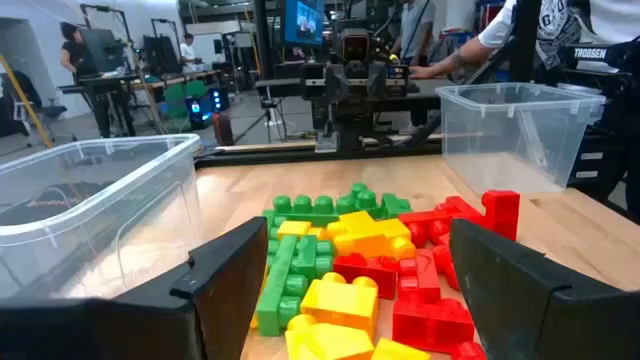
Q: Please tell me the depth of the spot at (349,214) as seen from the camera.
1: 28.4 cm
2: 43.7 cm
3: 12.0 cm
4: 18.5 cm
A: 2: 43.7 cm
Q: Please tell me the depth of the spot at (141,158) as seen from the camera.
1: 20.1 cm
2: 4.3 cm
3: 43.2 cm
4: 9.3 cm
A: 3: 43.2 cm
Q: Please tell me the depth of the spot at (390,159) as seen from the camera.
1: 38.3 cm
2: 72.4 cm
A: 2: 72.4 cm
Q: Please tell me the depth of the spot at (183,101) as seen from the camera.
1: 490.8 cm
2: 699.4 cm
A: 1: 490.8 cm
